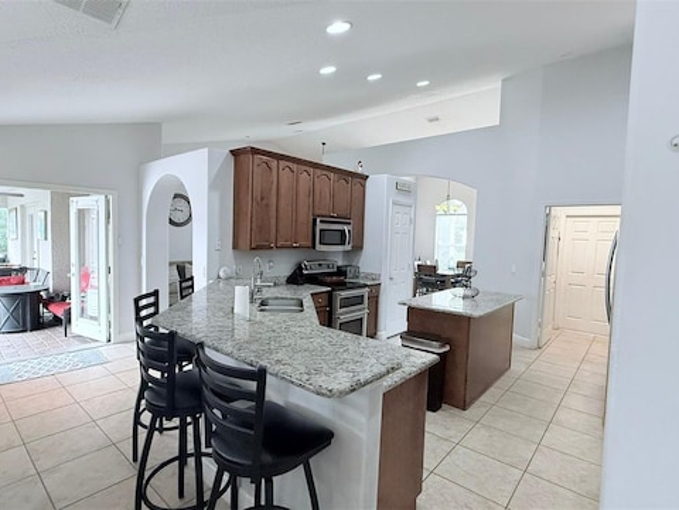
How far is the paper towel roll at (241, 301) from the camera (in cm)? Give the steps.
Endpoints: (242, 285), (241, 317)
True span ≈ 20.1 cm
Apparent span = √((242 − 241)² + (317 − 285)²) = 32 px
Focal length ≈ 380 px
Depth = focal length × true span / apparent span = 380 × 20.1 / 32 = 238.7 cm
